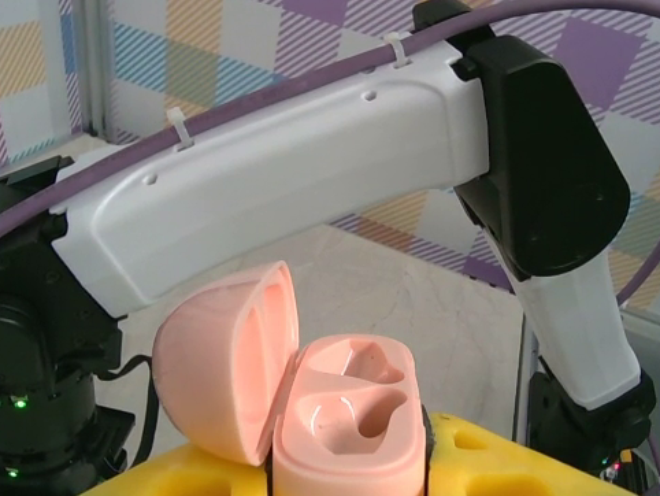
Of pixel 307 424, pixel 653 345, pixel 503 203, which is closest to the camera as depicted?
pixel 307 424

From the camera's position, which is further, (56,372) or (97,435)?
(97,435)

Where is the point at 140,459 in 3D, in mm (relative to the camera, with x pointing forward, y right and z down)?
(431, -151, 168)

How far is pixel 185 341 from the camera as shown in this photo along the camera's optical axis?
6.9cm

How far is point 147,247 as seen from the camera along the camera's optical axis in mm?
221

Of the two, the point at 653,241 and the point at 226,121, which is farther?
the point at 653,241

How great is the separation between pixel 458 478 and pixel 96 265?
18.6 centimetres

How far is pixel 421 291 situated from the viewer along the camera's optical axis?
2.286ft

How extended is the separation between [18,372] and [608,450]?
44.2 cm

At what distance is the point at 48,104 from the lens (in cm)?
81.4

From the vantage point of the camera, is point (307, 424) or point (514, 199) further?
point (514, 199)

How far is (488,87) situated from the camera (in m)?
0.204

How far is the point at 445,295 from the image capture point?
2.299 ft

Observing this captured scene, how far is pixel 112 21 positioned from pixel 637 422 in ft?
2.790

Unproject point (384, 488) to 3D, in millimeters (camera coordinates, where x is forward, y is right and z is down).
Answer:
(62, 6, 28)

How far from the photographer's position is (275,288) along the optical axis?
9.3 cm

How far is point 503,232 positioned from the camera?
9.83 inches

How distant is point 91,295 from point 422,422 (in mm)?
186

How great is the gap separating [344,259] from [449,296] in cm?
14.7

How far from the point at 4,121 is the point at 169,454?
2.695 ft

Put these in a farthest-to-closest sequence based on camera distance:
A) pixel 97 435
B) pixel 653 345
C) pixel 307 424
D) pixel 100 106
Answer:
1. pixel 100 106
2. pixel 653 345
3. pixel 97 435
4. pixel 307 424

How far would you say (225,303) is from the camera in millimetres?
73

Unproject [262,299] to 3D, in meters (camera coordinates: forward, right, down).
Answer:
(0.082, -0.010, 0.008)
